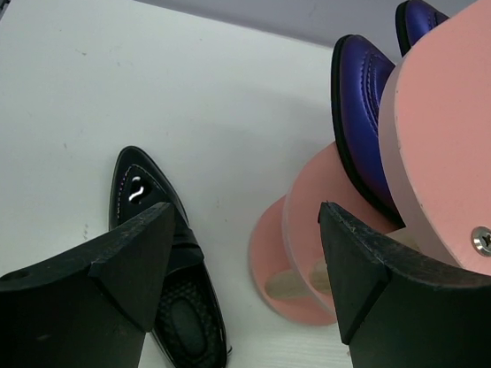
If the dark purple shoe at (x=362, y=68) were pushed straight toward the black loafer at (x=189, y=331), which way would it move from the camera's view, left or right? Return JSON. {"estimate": "left"}
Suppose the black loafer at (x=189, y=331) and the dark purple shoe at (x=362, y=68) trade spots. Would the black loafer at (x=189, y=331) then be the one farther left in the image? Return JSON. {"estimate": "no"}
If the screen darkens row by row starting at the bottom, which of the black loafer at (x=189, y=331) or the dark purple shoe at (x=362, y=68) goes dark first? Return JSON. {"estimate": "the black loafer"}
